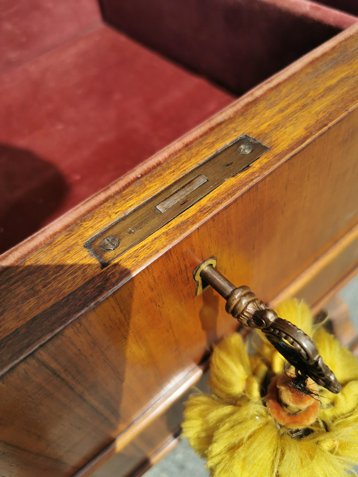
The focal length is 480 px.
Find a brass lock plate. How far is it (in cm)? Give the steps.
Location: (174, 199)
Opposite edges: (94, 253), (259, 142)
Apparent span = sqrt((259 - 94)^2 + (253 - 142)^2) = 199 px
Actual span ≈ 6.4 cm
Distance from the camera = focal length * actual span / apparent span = 480 * 6.4 / 199 = 15.4 cm
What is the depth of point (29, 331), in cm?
13.3
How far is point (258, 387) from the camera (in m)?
0.18
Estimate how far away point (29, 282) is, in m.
0.14
